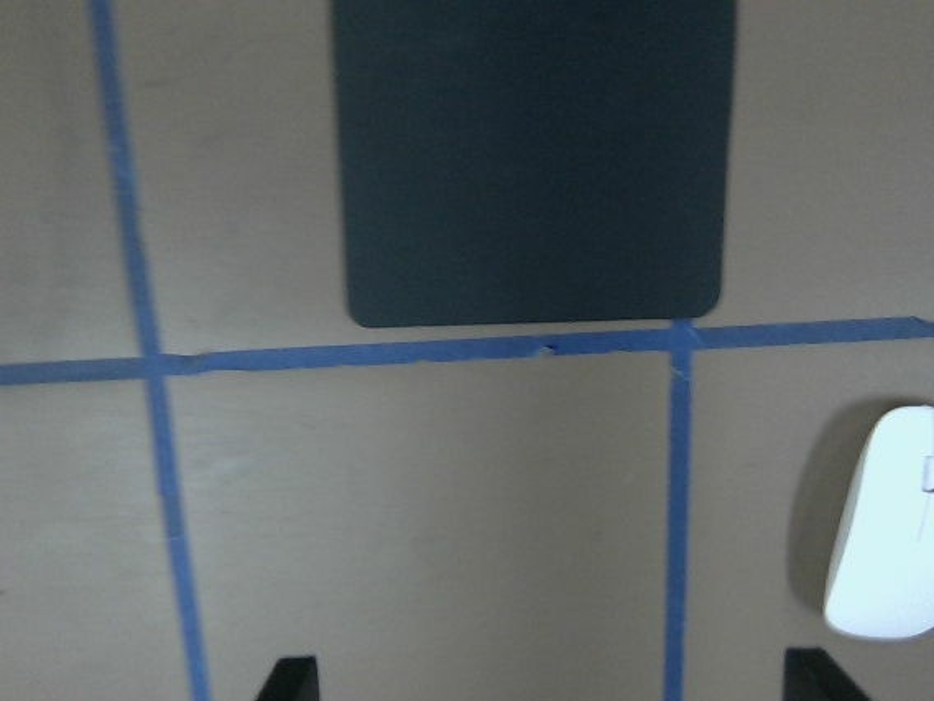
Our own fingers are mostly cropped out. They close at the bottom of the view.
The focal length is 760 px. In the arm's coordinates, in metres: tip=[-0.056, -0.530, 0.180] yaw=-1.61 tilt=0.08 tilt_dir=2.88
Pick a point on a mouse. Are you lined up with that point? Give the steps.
Mouse: at (911, 517)
Going straight down, the gripper lands at: (526, 451)
Error right in the image ≈ 0.167 m
Error up in the image ≈ -0.029 m
Image right, in the arm's axes = (cos(yaw), sin(yaw)) = (cos(-1.61), sin(-1.61)) = (-0.039, -0.999)
Image up, in the arm's axes = (-sin(yaw), cos(yaw)) = (0.999, -0.039)
Move = error right × image right + error up × image up = 0.167 × (-0.039, -0.999) + (-0.029) × (0.999, -0.039) = (-0.035, -0.166) m
Goal = tip + move = (-0.056, -0.530) + (-0.035, -0.166) = (-0.091, -0.696) m
Distance to move = √((-0.035)² + (-0.166)²) = 0.170 m
Lined up (within 0.02 m)? 0.170 ≥ 0.02, so no
